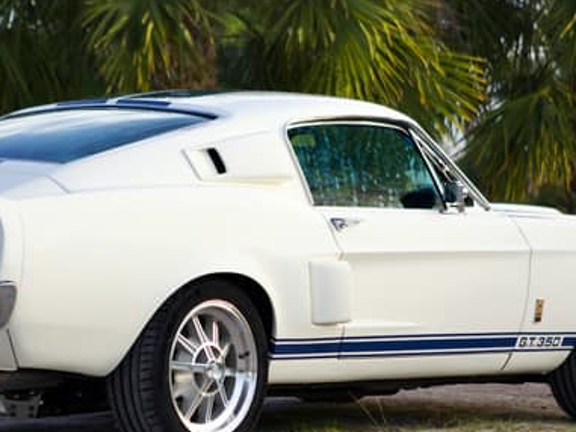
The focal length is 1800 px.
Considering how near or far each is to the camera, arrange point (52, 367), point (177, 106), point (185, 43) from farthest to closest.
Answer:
point (185, 43)
point (177, 106)
point (52, 367)

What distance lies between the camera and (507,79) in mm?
19159

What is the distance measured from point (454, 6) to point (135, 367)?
12.6 m

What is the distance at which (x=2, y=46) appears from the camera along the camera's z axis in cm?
1706

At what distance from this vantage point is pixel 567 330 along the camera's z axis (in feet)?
27.6

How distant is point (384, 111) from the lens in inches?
317

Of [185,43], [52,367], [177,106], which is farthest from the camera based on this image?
[185,43]

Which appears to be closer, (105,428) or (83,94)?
(105,428)

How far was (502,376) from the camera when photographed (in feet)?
27.1

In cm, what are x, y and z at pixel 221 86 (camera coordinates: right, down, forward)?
(-64, -125, 1736)

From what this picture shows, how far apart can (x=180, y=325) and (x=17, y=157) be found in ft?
3.07

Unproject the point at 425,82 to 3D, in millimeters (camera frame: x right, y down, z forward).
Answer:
(1302, -1268, 17142)

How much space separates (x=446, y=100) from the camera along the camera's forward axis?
1742 centimetres

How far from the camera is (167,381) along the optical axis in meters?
6.70

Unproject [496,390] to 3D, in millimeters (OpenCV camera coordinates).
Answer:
(1171, 981, 10215)

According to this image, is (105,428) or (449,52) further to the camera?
(449,52)

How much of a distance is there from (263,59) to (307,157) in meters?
9.75

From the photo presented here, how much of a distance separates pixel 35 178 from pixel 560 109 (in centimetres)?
1259

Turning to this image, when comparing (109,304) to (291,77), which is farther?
(291,77)

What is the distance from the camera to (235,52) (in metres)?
17.6

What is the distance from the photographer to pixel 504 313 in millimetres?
8085

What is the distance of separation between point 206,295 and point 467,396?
11.0ft

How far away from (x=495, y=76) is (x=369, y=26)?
3104 millimetres
